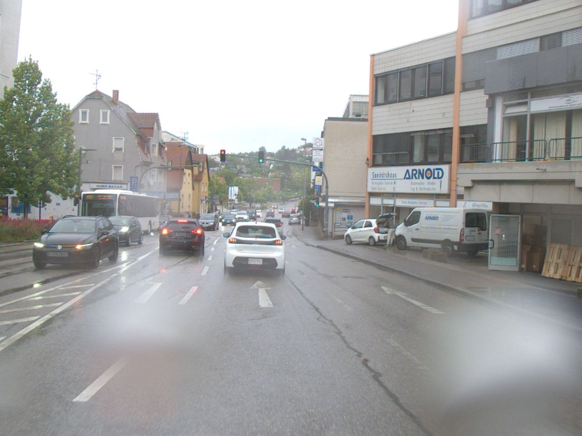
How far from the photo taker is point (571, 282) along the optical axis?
22045 mm

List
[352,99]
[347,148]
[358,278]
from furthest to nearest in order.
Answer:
[352,99] → [347,148] → [358,278]

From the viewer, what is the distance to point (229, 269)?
1594 cm

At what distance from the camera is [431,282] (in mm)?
17382

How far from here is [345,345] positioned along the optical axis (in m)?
7.85

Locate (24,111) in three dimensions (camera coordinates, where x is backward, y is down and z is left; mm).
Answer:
(-44312, -7209, 18955)

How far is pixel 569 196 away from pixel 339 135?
41084mm

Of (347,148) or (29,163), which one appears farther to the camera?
(347,148)

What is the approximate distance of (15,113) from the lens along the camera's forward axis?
1776 inches

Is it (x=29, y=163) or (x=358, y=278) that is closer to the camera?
(x=358, y=278)

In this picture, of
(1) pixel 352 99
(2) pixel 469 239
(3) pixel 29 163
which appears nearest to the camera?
(2) pixel 469 239

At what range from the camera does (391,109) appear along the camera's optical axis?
38.7 m

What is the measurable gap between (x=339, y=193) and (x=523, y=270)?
3742 cm

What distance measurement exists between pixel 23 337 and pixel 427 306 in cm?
758

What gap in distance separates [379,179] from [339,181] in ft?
70.7

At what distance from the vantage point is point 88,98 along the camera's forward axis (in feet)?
217

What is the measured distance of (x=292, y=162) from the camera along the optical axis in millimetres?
53304

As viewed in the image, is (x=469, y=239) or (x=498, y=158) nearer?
(x=498, y=158)

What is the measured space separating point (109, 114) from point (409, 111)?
3942 centimetres

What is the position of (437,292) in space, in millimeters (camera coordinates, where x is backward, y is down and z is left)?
(-14844, 1692, -3454)

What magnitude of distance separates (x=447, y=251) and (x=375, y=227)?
20.0 feet

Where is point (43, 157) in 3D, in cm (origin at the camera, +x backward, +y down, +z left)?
(-4608, -425, 1832)

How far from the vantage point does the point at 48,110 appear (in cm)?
4742
